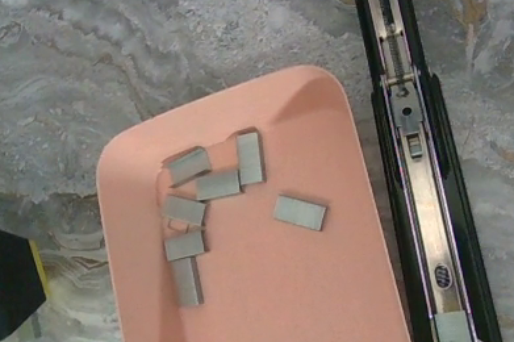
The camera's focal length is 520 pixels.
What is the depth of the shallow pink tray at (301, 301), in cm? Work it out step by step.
Physical size ~ 13.0 cm
Edge pixels: (123, 329), (392, 275)
Apparent size = sqrt((392 - 123)**2 + (329 - 275)**2) = 274 px
Distance from the camera = focal length * physical size / apparent size = 520 * 13.0 / 274 = 24.7 cm
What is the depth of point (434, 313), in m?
0.205
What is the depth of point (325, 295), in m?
0.251
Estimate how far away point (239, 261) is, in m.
0.269
